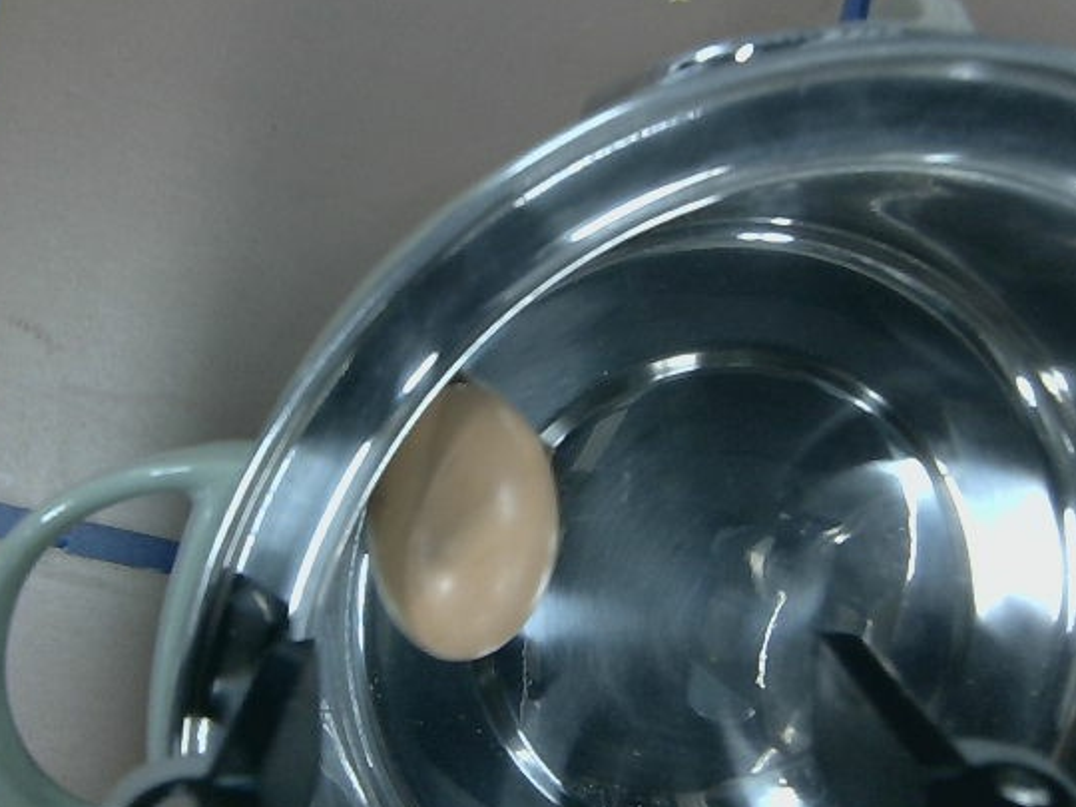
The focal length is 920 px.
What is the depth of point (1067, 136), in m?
0.159
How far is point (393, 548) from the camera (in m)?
0.192
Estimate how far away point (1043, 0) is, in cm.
28.0
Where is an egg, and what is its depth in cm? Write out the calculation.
Pixel: (465, 503)
Endpoints: (400, 627), (533, 428)
Size in the image = sqrt((533 - 400)**2 + (627 - 428)**2) = 239 px
True size ~ 5.2 cm
Depth = focal length * true size / size in the image = 920 * 5.2 / 239 = 20.0 cm
